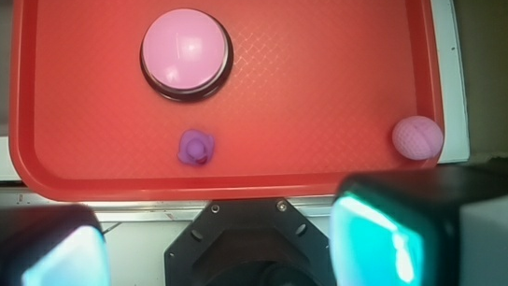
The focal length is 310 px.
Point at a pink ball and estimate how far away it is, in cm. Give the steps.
Location: (418, 138)
Edge pixels: (391, 138), (443, 138)
Size in pixels = 443 - 391 = 52 px
Physical size ≈ 4.5 cm
Depth = focal length * physical size / size in pixels = 310 * 4.5 / 52 = 26.8 cm
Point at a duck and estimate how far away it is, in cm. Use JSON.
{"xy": [196, 147], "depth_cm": 27.1}
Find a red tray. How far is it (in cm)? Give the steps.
Location: (331, 5)
Edge pixels: (12, 51), (434, 39)
Size in pixels = sqrt((434 - 12)^2 + (51 - 39)^2) = 422 px
Physical size ≈ 42.7 cm
Depth = focal length * physical size / size in pixels = 310 * 42.7 / 422 = 31.4 cm
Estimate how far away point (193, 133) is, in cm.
28.0
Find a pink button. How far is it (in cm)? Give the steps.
Location: (185, 52)
Edge pixels: (186, 8), (186, 97)
Size in pixels = 97 - 8 = 89 px
Physical size ≈ 7.9 cm
Depth = focal length * physical size / size in pixels = 310 * 7.9 / 89 = 27.5 cm
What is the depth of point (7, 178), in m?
0.299
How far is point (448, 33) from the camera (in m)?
0.335
